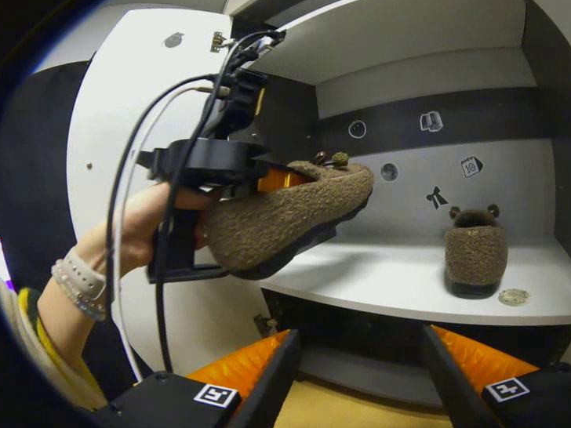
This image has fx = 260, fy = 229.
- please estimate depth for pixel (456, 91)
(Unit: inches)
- Somewhere near 13.2 in.
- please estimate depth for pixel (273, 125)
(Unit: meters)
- Pixel (273, 125) sits about 0.469 m away.
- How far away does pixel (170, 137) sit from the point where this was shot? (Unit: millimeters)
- Close to 324 mm.
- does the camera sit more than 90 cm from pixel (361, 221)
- No.
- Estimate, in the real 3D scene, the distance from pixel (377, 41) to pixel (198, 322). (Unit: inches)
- Estimated: 23.6 in.
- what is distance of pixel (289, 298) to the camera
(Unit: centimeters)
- Around 45.7 cm.
